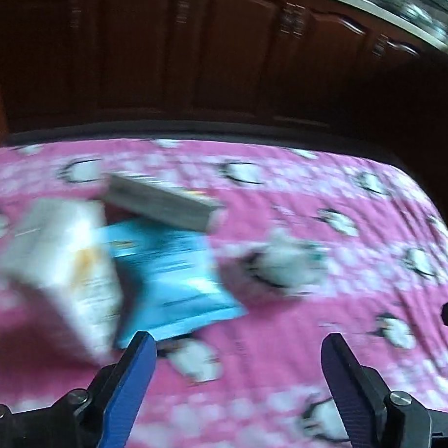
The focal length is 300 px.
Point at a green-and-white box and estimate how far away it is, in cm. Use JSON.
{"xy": [159, 203], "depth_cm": 24.0}
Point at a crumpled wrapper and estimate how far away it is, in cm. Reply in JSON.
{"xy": [282, 264], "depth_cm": 24.9}
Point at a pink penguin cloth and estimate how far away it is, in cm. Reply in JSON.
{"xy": [291, 288], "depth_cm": 26.5}
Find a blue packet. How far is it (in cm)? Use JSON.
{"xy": [174, 284], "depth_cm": 19.8}
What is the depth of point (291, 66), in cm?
104.1
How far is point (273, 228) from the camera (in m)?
0.304
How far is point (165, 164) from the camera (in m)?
0.327
